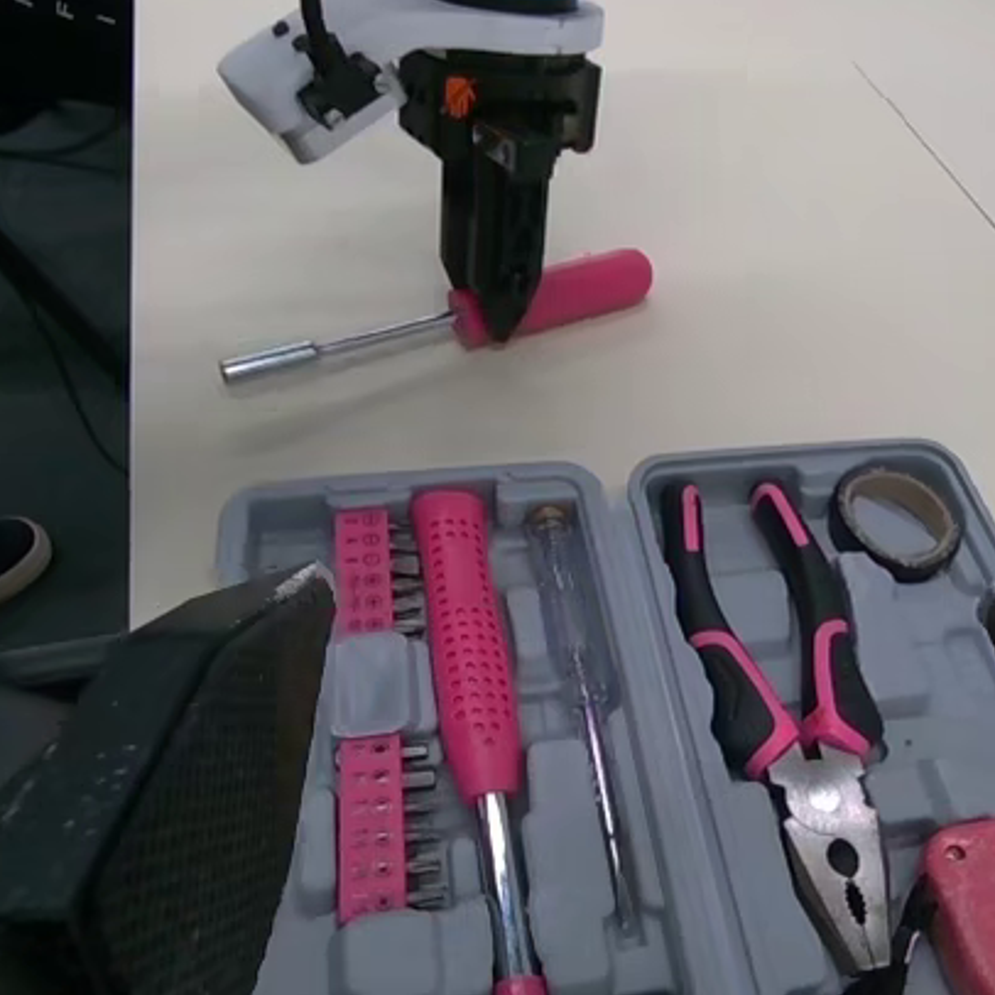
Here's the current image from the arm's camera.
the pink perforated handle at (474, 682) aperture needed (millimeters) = 21
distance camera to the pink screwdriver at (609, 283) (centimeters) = 38.4
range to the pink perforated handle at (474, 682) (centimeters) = 26.5
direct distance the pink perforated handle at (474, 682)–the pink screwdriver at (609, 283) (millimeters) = 189
